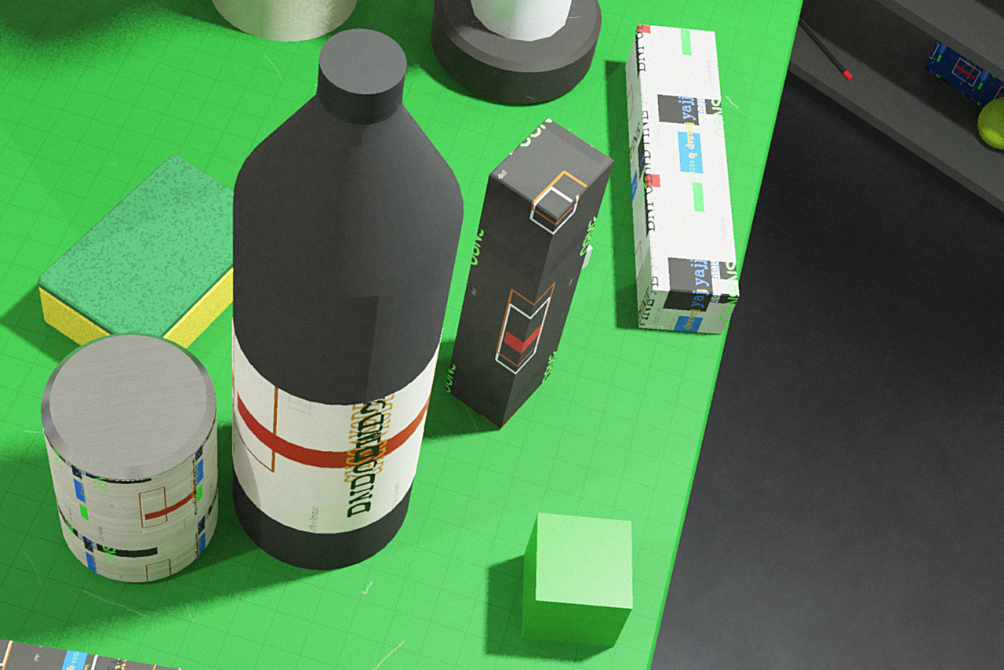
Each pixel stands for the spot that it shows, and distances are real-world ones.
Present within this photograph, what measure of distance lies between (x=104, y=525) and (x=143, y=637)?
0.224 feet

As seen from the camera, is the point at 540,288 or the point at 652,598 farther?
the point at 652,598

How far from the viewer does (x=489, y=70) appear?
0.956 metres

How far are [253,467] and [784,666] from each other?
110.3 centimetres

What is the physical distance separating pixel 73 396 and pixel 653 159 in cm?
36.4

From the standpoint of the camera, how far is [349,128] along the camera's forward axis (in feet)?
1.877

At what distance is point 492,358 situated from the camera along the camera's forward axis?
814 millimetres

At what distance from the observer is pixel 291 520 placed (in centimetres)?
75.9

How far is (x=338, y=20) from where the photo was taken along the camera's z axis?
0.991m

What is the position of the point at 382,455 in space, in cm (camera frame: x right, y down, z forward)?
(-5.2, 5.2, 71.8)

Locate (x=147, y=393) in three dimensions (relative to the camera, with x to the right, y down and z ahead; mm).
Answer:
(-153, 25, 713)

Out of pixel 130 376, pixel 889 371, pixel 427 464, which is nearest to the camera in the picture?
pixel 130 376

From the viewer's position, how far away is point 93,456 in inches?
27.27

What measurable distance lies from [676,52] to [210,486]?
15.61 inches

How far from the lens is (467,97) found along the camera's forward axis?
97.8 centimetres

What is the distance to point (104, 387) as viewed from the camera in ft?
2.334

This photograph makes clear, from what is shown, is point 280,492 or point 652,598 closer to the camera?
point 280,492
